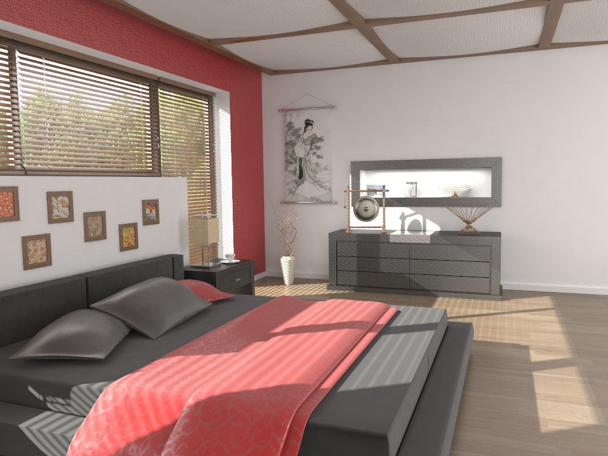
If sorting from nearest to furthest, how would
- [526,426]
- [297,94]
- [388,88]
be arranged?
[526,426] < [388,88] < [297,94]

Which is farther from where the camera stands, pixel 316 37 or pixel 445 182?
pixel 445 182

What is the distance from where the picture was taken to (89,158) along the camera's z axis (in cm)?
397

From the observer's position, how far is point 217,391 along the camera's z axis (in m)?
1.99

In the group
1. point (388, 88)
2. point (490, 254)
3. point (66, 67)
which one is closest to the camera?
point (66, 67)

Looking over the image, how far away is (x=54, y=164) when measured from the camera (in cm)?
364

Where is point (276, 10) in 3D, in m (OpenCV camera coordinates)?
(-0.19, -1.51, 3.64)

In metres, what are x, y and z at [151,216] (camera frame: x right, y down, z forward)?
(-1.22, -0.09, 4.21)

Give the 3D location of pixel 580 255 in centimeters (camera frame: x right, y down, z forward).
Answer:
(274, 27, 521)

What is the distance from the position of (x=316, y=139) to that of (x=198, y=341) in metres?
3.83

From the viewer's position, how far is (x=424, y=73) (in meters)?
5.60

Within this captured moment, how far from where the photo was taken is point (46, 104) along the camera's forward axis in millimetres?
3643

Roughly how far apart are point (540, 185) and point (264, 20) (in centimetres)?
322

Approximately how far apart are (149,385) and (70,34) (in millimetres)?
2569

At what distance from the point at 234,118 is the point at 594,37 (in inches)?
137

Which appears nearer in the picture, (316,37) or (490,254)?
(316,37)

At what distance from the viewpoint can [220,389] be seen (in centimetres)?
200

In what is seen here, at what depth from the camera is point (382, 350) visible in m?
2.60

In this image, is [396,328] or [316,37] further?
[316,37]

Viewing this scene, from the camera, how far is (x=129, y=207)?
396 centimetres

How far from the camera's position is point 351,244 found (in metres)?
5.47

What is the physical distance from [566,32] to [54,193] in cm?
418

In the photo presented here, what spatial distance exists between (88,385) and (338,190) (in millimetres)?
4212
